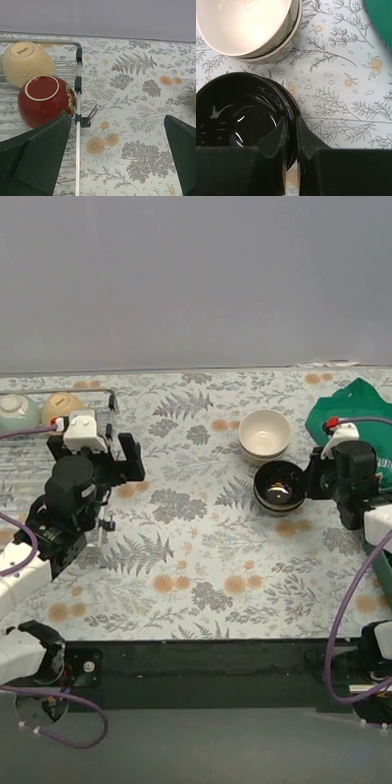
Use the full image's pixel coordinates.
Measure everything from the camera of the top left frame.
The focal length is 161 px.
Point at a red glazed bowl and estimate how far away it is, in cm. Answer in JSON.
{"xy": [42, 100], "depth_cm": 27.6}
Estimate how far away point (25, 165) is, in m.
0.079
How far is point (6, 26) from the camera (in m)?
0.508
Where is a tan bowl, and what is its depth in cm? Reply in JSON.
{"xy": [26, 61], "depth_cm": 32.2}
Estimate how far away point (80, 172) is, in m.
0.323
